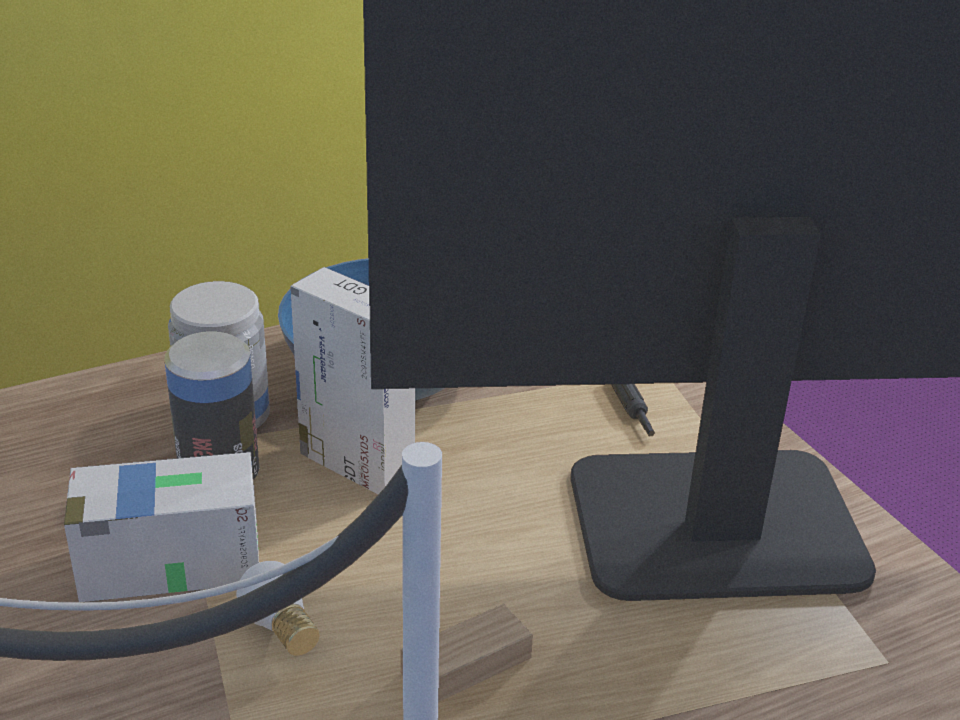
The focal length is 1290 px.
[request] Between the box at (x=340, y=384) and the block at (x=480, y=649), which is further from where the shot was taken?
[1] the block [2] the box
[reply] [2] the box
[request] Which is at a greater distance from the camera, the can at (x=212, y=396) or the spot at (x=682, y=167)?
[1] the spot at (x=682, y=167) [2] the can at (x=212, y=396)
[reply] [2] the can at (x=212, y=396)
[request] am i right that the screwdriver at (x=634, y=405) is further from camera than the spot at (x=759, y=567)
[1] Yes [2] No
[reply] [1] Yes
